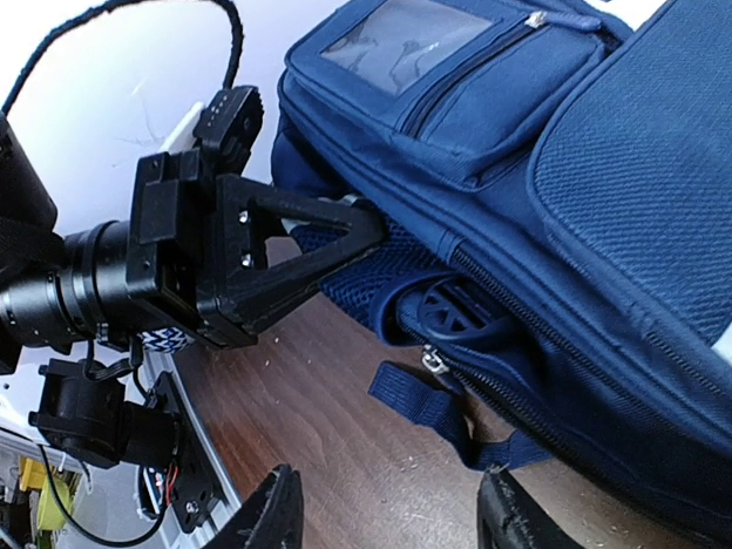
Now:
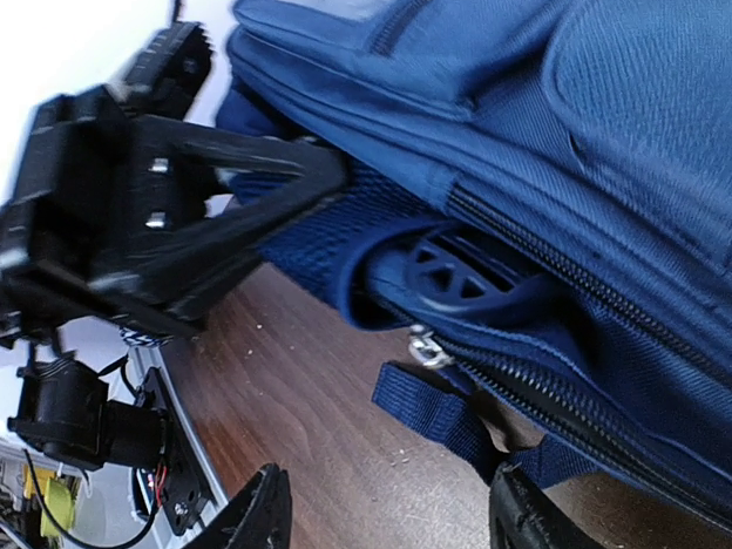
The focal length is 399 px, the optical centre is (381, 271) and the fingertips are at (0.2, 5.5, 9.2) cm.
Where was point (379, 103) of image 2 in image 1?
[408, 172]
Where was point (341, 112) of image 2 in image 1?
[380, 175]
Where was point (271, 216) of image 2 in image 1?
[331, 261]
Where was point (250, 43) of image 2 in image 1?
[302, 94]
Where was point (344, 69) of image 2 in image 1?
[382, 139]
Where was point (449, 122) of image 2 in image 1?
[459, 194]
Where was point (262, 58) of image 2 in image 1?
[313, 111]
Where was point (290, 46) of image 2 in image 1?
[338, 108]
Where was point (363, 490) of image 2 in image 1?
[373, 493]
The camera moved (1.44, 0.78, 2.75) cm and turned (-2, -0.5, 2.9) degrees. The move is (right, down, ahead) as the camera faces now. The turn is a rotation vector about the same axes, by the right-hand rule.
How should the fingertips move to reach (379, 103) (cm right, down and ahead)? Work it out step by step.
In image 1: (408, 172)
Lens distortion: too large to triangulate
Depth ≈ 11.6 cm
Right of the camera ≈ -0.1 cm
Down from the camera ≈ -5.2 cm
From the fingertips = (right, down, depth) - fingertips = (-0.1, -5.2, 11.6) - (0.2, 5.5, 9.2) = (-0.3, -10.7, 2.4) cm
Is that point where the fingertips would close? no
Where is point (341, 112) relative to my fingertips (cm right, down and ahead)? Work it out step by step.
In image 1: (380, 175)
Lens distortion: small
Corrected for the turn = (380, 175) rotated by (2, 0.5, -2.9) degrees = (378, 160)
Shift in y = 160 - 112 = 48 px
Pixels from centre = 160 - 271 = -111 px
Depth = (focal length × move down - pixels from centre × move ahead) / shift = (399 × 0.78 - (-111) × 2.75) / 48 = (311.22 - (-305.25)) / 48 = 616.47 / 48 = 12.8 cm
Right of the camera ≈ -1.3 cm
Down from the camera ≈ -5.4 cm
From the fingertips = (right, down, depth) - fingertips = (-1.3, -5.4, 12.8) - (0.2, 5.5, 9.2) = (-1.5, -10.9, 3.6) cm
Is that point where the fingertips would close? no
